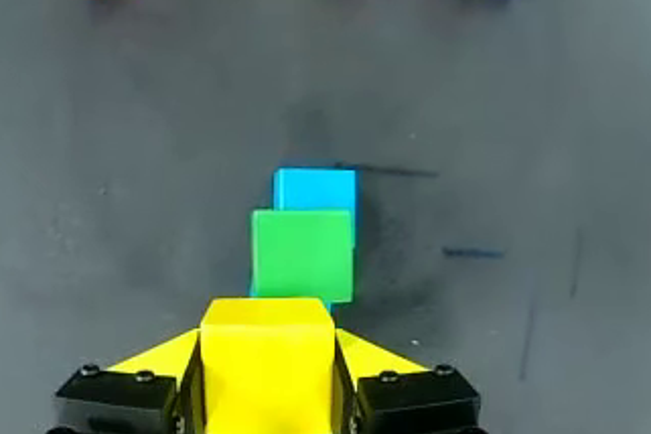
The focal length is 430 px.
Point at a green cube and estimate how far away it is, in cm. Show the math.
Position in the image: (299, 246)
Endpoints: (252, 256), (351, 256)
Size in pixels = 351 − 252 = 99 px
Real size ≈ 3.1 cm
Depth = focal length × real size ÷ size in pixels = 430 × 3.1 ÷ 99 = 13.5 cm
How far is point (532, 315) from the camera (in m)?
0.196
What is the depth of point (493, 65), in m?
0.206
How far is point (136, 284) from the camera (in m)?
0.180
